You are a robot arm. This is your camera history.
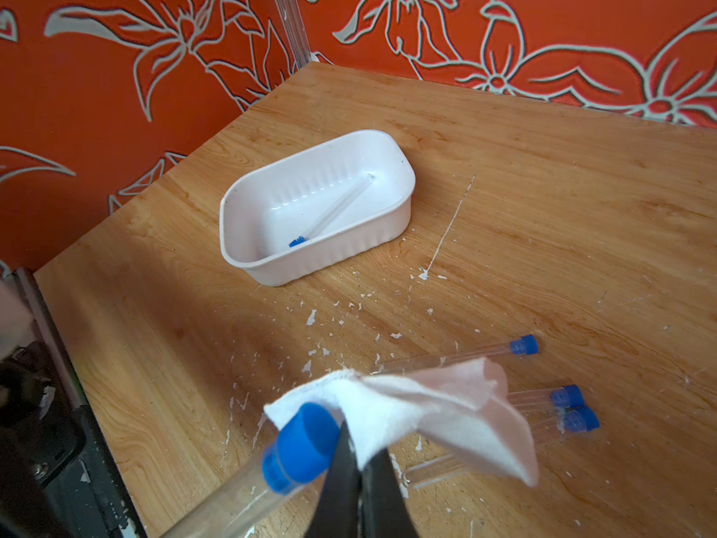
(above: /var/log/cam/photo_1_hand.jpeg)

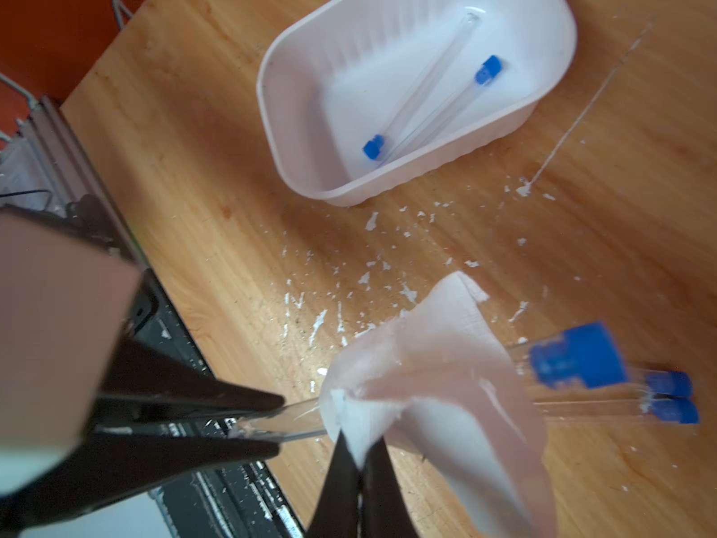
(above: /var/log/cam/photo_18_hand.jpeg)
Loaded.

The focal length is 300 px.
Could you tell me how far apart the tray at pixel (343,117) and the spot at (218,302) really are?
23.7 cm
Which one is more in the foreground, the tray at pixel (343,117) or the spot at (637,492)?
the spot at (637,492)
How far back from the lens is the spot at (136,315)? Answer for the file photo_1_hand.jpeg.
42.1 cm
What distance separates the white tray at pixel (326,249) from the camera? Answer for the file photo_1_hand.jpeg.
35.9 cm
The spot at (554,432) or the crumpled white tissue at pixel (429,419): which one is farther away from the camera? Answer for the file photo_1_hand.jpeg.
the spot at (554,432)
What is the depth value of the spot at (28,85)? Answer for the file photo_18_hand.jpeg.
46.1 cm
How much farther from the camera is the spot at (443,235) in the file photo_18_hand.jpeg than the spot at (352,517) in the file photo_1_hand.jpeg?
21.9 cm
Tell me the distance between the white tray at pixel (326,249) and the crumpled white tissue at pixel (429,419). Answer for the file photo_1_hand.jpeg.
28.1 cm
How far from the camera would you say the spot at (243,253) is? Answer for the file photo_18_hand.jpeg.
34.2 cm
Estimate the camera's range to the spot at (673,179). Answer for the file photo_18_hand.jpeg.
23.7 cm
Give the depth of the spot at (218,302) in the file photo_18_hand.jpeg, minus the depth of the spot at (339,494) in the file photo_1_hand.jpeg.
27.6 cm
